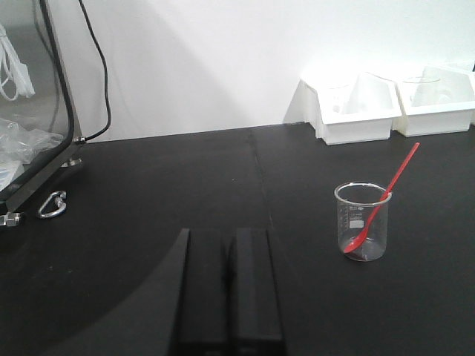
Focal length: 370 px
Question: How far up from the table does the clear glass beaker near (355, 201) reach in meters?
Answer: around 0.072 m

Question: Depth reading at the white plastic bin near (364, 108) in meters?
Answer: around 0.857 m

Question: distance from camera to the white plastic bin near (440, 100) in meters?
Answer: around 0.824 m

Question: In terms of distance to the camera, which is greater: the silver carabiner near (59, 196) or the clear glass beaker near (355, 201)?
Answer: the silver carabiner

